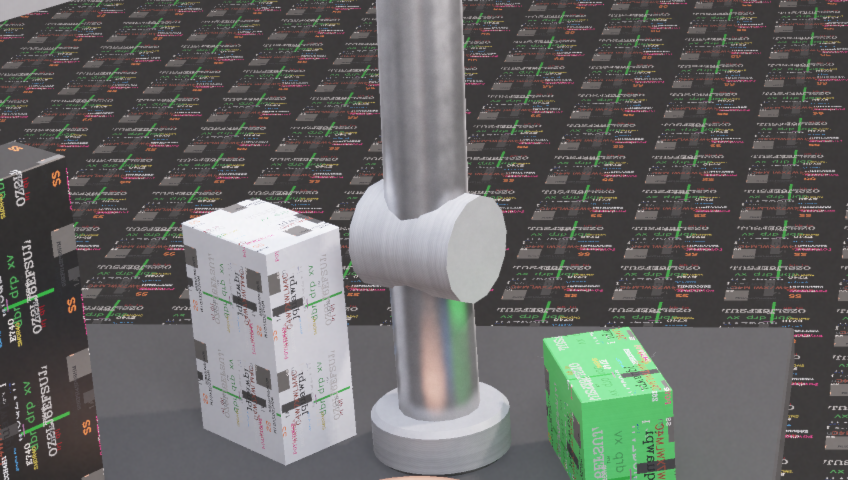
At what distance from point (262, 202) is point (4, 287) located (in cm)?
30.7

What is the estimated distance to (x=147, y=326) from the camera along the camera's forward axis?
2.213 meters

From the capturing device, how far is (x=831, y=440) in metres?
3.377

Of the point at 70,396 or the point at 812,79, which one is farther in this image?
the point at 812,79

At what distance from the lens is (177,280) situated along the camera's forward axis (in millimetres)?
4021

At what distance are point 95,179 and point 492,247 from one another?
2.625 m

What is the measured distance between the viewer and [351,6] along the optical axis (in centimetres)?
529.1

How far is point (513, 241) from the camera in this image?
13.370ft

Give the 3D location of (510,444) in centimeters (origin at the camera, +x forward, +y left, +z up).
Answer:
(195.1, -6.1, -14.5)

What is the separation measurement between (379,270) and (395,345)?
0.064m

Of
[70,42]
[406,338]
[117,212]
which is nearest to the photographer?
[406,338]

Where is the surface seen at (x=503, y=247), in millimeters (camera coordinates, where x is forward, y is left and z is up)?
(1912, -55, -5)

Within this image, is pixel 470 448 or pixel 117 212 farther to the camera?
pixel 117 212

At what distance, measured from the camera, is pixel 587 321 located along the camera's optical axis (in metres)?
3.775

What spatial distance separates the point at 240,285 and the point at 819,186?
2390 millimetres

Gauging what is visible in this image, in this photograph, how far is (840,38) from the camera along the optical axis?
4891 millimetres

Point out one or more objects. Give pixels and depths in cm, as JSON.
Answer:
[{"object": "box", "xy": [270, 329], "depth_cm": 191.8}]

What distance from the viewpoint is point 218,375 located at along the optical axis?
1.986 metres
